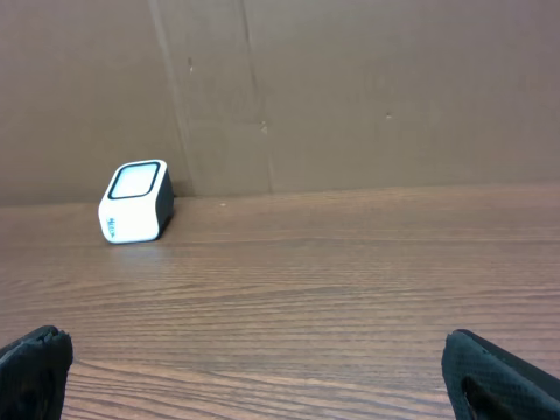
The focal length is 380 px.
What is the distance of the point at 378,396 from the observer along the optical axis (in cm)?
28.5

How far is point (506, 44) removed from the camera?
49.6cm

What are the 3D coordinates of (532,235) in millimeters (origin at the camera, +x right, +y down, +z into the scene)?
(291, 29, 446)

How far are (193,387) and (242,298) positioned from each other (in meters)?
0.115

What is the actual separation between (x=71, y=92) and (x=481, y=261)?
2.272ft

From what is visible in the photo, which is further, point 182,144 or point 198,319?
point 182,144

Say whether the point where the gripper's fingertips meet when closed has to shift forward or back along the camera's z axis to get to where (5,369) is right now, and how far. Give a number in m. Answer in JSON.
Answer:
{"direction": "back", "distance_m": 0.024}

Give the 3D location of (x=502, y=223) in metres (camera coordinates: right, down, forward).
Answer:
(0.273, 0.016, 0.475)

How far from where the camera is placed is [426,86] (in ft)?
1.764

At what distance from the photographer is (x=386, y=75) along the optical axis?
0.541m

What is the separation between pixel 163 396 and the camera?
0.308 meters

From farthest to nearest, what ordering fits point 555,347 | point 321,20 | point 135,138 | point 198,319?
point 135,138
point 321,20
point 198,319
point 555,347

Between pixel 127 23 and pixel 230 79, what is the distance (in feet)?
0.605

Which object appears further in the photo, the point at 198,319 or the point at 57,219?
the point at 57,219

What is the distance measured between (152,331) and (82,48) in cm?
50.2

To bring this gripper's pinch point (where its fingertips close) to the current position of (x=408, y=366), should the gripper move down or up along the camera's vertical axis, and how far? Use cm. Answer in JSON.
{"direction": "down", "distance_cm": 9.1}

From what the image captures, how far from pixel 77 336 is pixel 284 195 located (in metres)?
0.373

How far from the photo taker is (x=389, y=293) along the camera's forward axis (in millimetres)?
388

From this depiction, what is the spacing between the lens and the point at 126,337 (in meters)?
0.376

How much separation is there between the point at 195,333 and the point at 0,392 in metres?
0.314

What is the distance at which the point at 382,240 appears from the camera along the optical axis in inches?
18.70

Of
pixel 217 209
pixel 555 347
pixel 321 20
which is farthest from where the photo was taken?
pixel 217 209

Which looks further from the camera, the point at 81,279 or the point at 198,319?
the point at 81,279

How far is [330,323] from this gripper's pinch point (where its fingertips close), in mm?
279

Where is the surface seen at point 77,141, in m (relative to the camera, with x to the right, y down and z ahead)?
(-0.388, -0.131, 0.706)

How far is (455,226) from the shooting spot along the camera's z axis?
0.484 metres

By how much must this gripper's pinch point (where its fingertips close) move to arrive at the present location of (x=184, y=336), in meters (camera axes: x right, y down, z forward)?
(-0.089, 0.090, 0.273)
